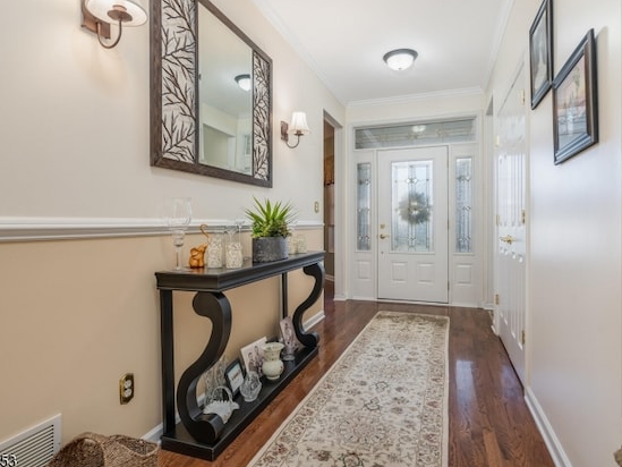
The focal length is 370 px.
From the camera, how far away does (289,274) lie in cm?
322

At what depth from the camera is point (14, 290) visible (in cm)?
121

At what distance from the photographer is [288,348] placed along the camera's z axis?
2.78m

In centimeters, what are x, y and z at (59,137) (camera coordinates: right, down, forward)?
(-91, -34, 133)

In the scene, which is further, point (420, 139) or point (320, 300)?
point (420, 139)

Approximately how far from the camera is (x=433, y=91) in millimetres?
4465

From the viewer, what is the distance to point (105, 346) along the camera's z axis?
1.51m

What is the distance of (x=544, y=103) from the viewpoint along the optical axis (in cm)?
188

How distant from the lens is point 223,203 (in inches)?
90.5

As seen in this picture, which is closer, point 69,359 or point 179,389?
point 69,359

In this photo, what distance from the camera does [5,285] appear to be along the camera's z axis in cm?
118

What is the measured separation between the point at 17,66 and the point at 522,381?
9.69ft

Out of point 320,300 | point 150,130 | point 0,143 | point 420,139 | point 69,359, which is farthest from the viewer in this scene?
point 420,139

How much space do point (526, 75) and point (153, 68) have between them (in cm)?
218

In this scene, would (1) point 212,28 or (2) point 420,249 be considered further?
(2) point 420,249

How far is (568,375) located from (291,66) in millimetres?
3000

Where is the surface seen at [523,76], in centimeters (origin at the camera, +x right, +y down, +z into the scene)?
(139, -103, 237)

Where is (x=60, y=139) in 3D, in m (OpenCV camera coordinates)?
(-0.90, -0.34, 1.34)

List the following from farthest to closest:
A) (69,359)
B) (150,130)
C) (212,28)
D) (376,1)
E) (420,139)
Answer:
1. (420,139)
2. (376,1)
3. (212,28)
4. (150,130)
5. (69,359)

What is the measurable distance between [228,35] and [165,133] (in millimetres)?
939

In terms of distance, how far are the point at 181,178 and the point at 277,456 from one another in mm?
1431

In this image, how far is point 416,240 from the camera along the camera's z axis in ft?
15.7

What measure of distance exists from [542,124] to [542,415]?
151 cm
